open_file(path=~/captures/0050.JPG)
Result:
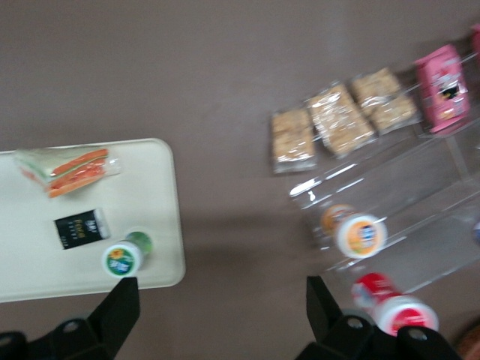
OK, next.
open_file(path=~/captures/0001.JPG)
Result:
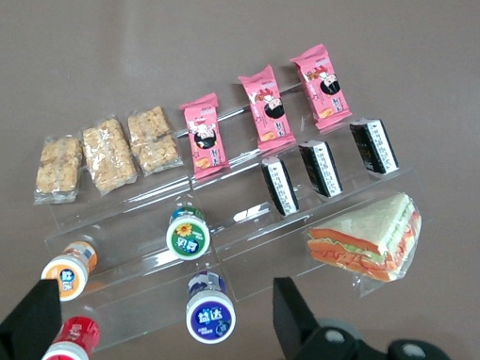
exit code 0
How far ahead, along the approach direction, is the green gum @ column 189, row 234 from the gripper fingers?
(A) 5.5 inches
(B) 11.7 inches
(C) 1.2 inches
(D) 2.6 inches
B
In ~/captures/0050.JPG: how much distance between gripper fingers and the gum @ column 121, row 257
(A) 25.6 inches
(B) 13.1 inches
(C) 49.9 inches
B
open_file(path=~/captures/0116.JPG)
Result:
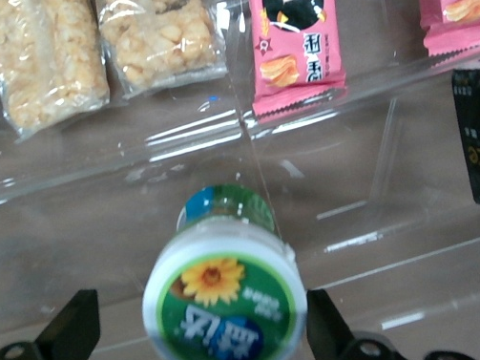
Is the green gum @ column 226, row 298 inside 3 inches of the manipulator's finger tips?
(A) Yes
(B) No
A
